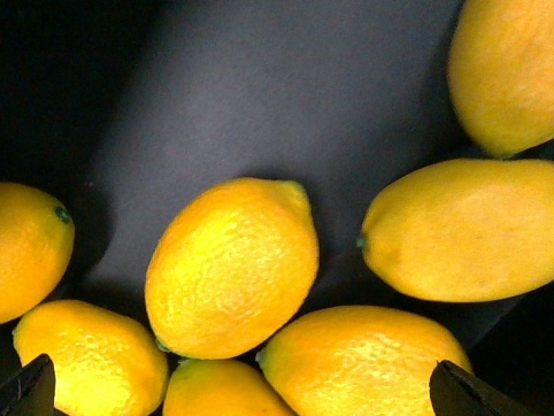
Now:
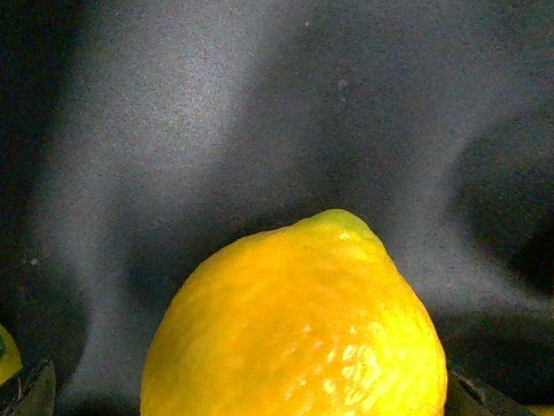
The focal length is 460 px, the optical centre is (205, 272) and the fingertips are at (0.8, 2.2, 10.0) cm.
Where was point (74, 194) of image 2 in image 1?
[122, 149]
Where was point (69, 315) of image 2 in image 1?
[105, 219]
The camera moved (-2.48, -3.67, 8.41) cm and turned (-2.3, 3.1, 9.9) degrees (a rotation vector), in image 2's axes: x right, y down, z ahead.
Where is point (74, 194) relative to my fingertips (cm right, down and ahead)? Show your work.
In image 1: (122, 149)
Lens distortion: small
With the camera's turn undone = (122, 149) rotated by (2.3, -3.1, -9.9) degrees = (73, 146)
Shift in y = 146 - 194 = -48 px
Pixels from centre = 146 - 272 = -126 px
Depth = (focal length * move down - pixels from centre * move ahead) / shift = (460 * (-3.67) - (-126) * 8.41) / (-48) = (-1688.2 - (-1059.66)) / (-48) = -628.54 / (-48) = 13.1 cm
Right of the camera = (x - centre x) * depth / focal length = (74 - 205) * 13.1 / 460 = -3.7 cm
Down from the camera = (y - centre y) * depth / focal length = (194 - 272) * 13.1 / 460 = -2.2 cm
From the fingertips = (right, down, depth) - fingertips = (-3.7, -2.2, 13.1) - (0.8, 2.2, 10.0) = (-4.5, -4.4, 3.1) cm
Between the fingers? no
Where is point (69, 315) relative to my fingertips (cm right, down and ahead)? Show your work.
In image 1: (105, 219)
Lens distortion: small
With the camera's turn undone = (105, 219) rotated by (2.3, -3.1, -9.9) degrees = (69, 220)
Shift in y = 220 - 315 = -95 px
Pixels from centre = 220 - 272 = -52 px
Depth = (focal length * move down - pixels from centre * move ahead) / shift = (460 * (-3.67) - (-52) * 8.41) / (-95) = (-1688.2 - (-437.32)) / (-95) = -1250.88 / (-95) = 13.2 cm
Right of the camera = (x - centre x) * depth / focal length = (69 - 205) * 13.2 / 460 = -3.9 cm
Down from the camera = (y - centre y) * depth / focal length = (315 - 272) * 13.2 / 460 = 1.2 cm
From the fingertips = (right, down, depth) - fingertips = (-3.9, 1.2, 13.2) - (0.8, 2.2, 10.0) = (-4.7, -1.0, 3.2) cm
Between the fingers? no
